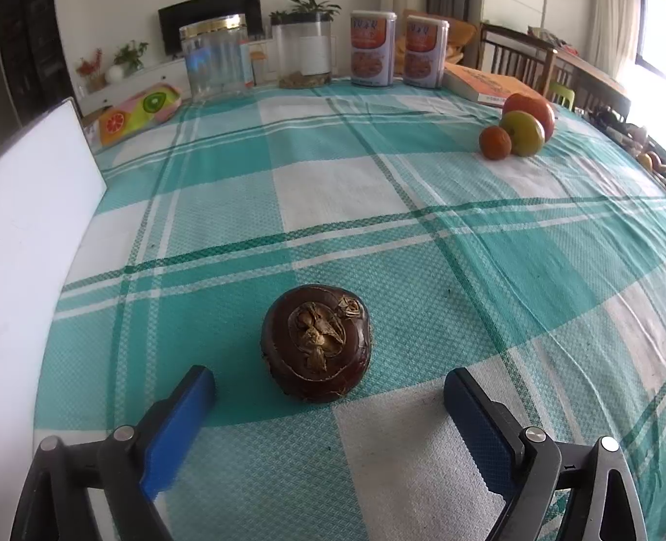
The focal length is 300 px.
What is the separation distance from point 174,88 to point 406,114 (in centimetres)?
31.3

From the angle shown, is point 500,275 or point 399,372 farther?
point 500,275

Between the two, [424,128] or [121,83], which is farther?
[121,83]

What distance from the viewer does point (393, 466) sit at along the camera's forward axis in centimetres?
8.9

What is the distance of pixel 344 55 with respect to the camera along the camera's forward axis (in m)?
0.364

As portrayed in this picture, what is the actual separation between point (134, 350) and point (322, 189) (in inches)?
5.80

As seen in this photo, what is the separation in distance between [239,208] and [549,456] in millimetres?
196

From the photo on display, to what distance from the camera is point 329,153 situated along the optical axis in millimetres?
228

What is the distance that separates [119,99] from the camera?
181.3 cm

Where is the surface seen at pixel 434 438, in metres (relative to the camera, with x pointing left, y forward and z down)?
(-0.038, 0.095, 0.062)

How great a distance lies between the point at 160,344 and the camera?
0.395 feet

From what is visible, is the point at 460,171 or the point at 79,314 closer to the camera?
the point at 79,314

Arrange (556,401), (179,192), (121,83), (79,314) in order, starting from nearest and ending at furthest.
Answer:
(556,401)
(79,314)
(179,192)
(121,83)

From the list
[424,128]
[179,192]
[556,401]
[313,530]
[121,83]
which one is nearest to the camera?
[313,530]

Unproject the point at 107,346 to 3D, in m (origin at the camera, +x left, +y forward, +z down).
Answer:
(0.114, 0.117, 0.037)

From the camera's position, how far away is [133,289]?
0.463 feet

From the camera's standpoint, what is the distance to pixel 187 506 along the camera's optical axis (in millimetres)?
75

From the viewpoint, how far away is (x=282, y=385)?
0.328 feet

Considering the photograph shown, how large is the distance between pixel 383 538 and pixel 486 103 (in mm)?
487

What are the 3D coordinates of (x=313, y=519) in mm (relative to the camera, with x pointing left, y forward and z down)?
(6, 77, 85)

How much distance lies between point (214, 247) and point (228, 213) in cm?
3.0

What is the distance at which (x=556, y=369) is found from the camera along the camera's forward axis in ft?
0.357

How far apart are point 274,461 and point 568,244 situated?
8.77 inches
